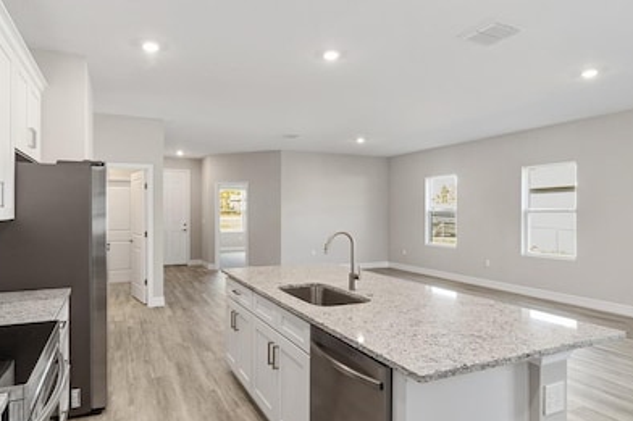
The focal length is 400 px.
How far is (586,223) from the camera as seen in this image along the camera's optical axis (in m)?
5.93

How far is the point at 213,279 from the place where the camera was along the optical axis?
7721 millimetres

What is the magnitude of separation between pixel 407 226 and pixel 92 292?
24.6ft

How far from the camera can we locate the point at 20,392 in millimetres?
1089

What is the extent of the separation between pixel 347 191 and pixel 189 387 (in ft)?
22.0

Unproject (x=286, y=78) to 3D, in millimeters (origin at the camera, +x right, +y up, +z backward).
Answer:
(-316, 1336, -4024)

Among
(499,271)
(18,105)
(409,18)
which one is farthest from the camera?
(499,271)

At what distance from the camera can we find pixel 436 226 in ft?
28.2

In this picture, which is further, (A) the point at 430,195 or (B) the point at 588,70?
(A) the point at 430,195

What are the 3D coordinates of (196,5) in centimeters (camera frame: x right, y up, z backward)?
(-80, 134, -258)

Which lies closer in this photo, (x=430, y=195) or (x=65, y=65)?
(x=65, y=65)

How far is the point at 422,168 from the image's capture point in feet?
28.8

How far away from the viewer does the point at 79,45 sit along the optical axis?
10.3ft

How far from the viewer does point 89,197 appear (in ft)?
8.34

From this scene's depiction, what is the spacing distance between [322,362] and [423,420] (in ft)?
1.77

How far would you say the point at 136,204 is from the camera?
6021 millimetres

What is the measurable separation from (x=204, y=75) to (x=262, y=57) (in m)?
0.76

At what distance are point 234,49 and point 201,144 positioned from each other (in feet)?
15.6

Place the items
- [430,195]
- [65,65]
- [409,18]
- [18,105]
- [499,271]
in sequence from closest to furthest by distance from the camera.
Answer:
[18,105] → [409,18] → [65,65] → [499,271] → [430,195]

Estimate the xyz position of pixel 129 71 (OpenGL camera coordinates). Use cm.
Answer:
(-179, 132, -371)

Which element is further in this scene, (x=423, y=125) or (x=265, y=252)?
(x=265, y=252)

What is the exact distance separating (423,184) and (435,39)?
5.78 m

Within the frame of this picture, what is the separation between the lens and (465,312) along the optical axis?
2.05 metres
